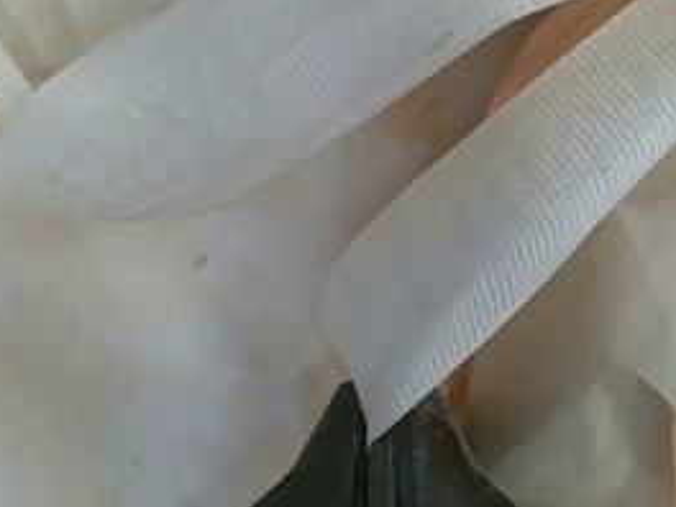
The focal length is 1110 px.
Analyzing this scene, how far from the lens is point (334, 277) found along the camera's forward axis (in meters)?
0.139

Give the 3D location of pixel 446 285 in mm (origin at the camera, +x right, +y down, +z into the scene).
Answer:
(13, 4, 129)

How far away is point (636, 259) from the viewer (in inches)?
5.25

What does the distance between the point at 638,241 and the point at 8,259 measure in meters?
0.097

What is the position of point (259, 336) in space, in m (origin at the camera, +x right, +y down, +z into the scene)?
(-0.012, 0.013, 0.175)

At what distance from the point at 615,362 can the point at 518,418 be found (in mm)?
15

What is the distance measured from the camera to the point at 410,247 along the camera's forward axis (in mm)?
134

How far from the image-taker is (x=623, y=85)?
132mm

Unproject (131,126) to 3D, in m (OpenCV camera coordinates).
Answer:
(-0.027, -0.017, 0.147)

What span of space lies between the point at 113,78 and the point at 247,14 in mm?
20

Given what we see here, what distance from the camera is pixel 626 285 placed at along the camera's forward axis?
0.133 metres

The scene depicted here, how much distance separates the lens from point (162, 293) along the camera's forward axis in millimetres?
175

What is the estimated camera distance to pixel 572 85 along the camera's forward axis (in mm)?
135

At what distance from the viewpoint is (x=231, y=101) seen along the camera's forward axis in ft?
0.466

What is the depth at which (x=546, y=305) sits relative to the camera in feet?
0.456
